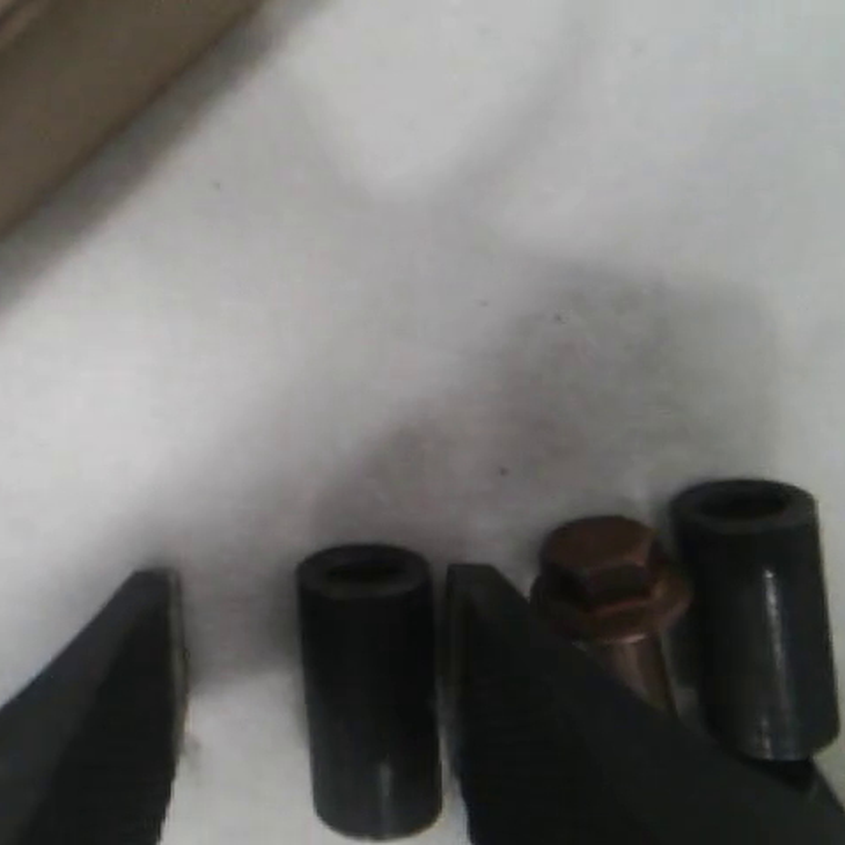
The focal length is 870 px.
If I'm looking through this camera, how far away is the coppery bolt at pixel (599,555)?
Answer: I'd estimate 115 millimeters.
